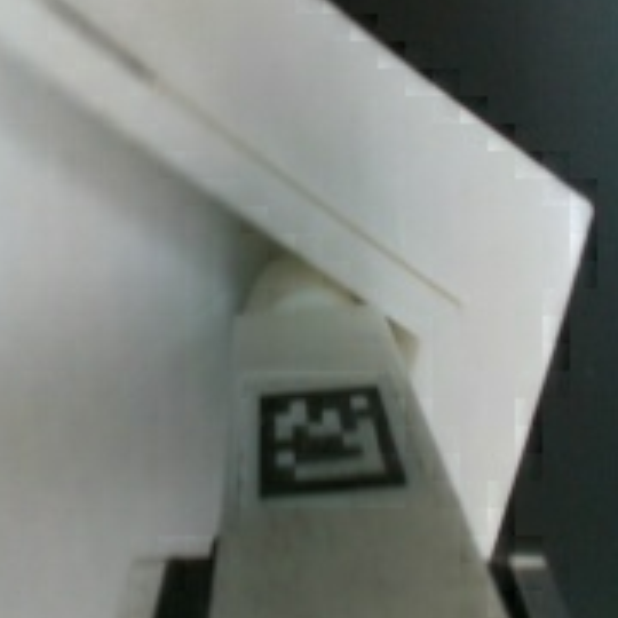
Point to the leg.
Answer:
[331,448]

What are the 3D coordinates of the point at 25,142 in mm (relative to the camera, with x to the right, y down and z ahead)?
(-70, -23, 133)

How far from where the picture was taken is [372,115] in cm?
10.6

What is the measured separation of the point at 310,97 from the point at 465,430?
0.168ft

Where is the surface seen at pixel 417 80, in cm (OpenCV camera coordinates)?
(2.1, -2.5, 10.6)

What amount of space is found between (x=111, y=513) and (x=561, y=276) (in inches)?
4.62

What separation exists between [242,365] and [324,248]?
26mm

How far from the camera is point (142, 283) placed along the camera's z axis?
13.9 cm

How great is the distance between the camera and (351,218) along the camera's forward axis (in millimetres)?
109

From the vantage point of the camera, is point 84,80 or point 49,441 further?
point 49,441

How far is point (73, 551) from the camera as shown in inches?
5.91

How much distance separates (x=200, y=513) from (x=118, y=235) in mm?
48

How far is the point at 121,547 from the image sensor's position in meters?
0.15

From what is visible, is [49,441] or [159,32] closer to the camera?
[159,32]

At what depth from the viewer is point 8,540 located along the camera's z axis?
149mm

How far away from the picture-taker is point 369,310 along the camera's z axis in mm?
113

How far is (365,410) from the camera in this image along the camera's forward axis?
83 mm
